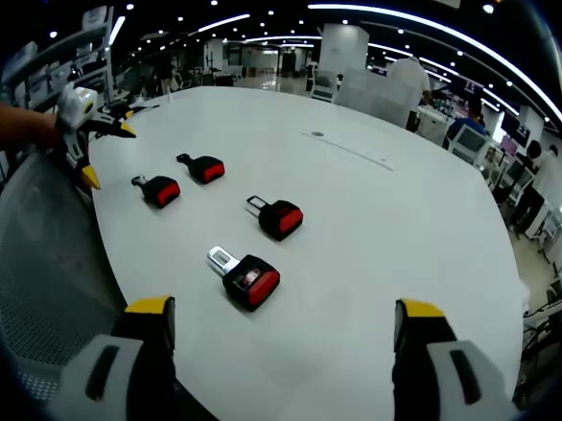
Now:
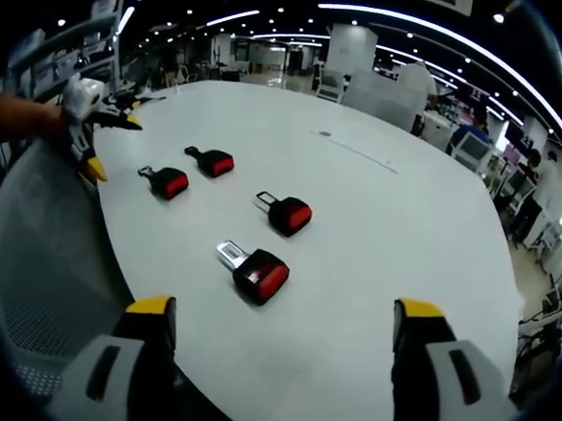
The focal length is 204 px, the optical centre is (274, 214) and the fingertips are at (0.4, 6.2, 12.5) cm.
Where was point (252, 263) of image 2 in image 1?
[241, 269]
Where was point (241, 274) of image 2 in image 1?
[230, 281]
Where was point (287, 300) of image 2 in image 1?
[279, 305]
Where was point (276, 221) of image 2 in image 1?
[267, 225]
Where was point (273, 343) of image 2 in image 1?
[266, 349]
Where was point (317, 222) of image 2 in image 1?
[309, 225]
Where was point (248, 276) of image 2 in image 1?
[237, 283]
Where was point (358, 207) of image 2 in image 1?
[352, 207]
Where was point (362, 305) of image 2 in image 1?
[357, 308]
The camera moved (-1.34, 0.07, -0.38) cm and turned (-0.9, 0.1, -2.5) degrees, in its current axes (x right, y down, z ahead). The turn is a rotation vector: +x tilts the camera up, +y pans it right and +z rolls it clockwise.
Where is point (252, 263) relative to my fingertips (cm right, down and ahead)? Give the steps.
In image 1: (241, 269)
Lens distortion: too large to triangulate
Depth ≈ 20.7 cm
Right of the camera = (x − centre x) × depth ÷ focal length = (252 − 274) × 20.7 ÷ 204 = -2.2 cm
Down from the camera = (y − centre y) × depth ÷ focal length = (263 − 214) × 20.7 ÷ 204 = 5.0 cm
Offset = (right, down, depth) − fingertips = (-2.2, 5.0, 20.7) − (0.4, 6.2, 12.5) = (-2.6, -1.2, 8.2) cm
Between the fingers? no
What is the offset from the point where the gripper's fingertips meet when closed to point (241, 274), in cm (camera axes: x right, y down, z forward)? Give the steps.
In image 1: (230, 281)
Lens distortion: small
Without the rotation = (230, 281) rotated by (0.9, -0.1, 2.5) degrees = (227, 276)
Disparity in x = 227 − 241 = -14 px
Pixels from centre = 227 − 274 = -47 px
Depth = (focal length × move right − pixels from centre × move ahead) ÷ disparity = (204 × (-1.34) − (-47) × (-0.38)) ÷ (-14) = (-273.36 − 17.86) ÷ (-14) = -291.22 ÷ (-14) = 20.8 cm
Right of the camera ≈ -3.5 cm
Down from the camera ≈ 6.4 cm
Offset = (right, down, depth) − fingertips = (-3.5, 6.4, 20.8) − (0.4, 6.2, 12.5) = (-3.9, 0.2, 8.3) cm
Between the fingers? no
